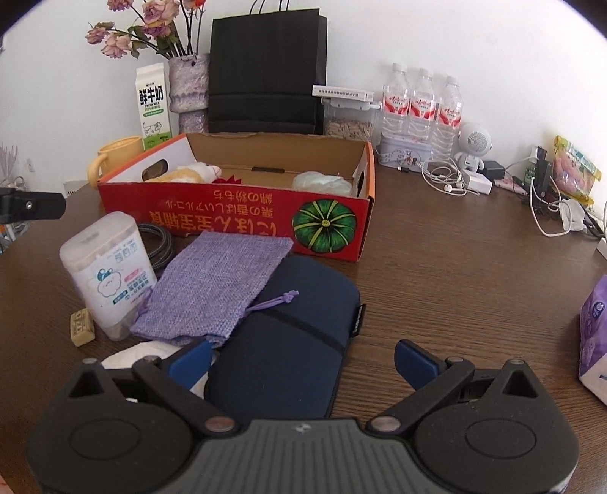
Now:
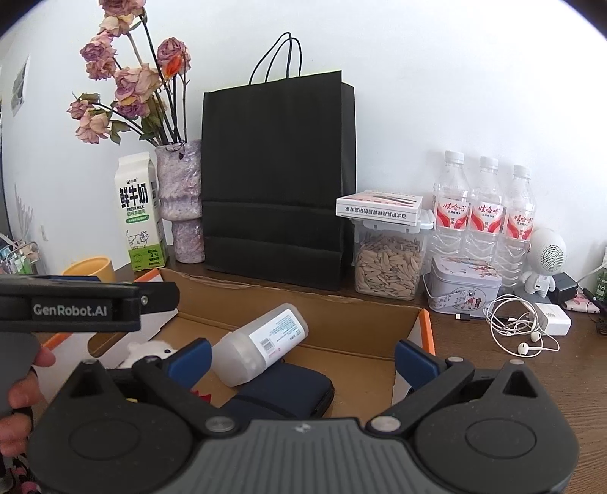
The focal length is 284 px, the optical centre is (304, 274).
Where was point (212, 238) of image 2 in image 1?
[216, 122]
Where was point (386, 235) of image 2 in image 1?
[346, 113]
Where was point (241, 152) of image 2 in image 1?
[243, 60]
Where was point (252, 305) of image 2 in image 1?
[257, 146]
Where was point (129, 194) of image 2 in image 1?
[147, 94]
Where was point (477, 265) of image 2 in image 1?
[414, 137]
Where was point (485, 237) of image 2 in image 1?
[422, 122]
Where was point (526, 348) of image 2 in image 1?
[450, 188]
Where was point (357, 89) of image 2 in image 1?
[329, 20]
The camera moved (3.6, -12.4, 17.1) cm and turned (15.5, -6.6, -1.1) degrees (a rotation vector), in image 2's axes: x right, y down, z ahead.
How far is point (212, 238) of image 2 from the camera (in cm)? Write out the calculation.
Same point in image 1: (216, 122)
Lens distortion: too large to triangulate
Depth by eye ≈ 48.9 cm
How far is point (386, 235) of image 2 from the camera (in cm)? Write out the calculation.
Same point in image 1: (346, 113)
Lens distortion: too large to triangulate
Depth by eye ≈ 38.1 cm
